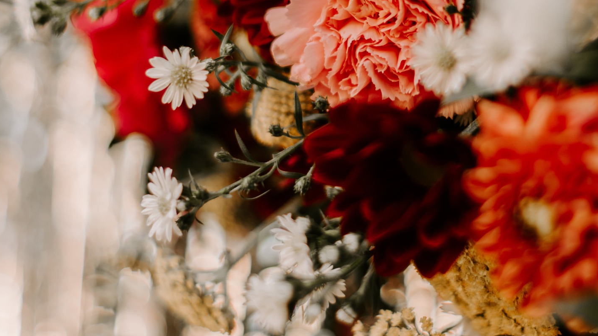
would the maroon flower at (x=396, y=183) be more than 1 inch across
yep
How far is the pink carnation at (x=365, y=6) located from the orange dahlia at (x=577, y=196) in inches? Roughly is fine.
~4 inches
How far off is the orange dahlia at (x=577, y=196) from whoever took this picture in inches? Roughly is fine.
~11 inches
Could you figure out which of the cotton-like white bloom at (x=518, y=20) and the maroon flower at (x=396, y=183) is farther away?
the maroon flower
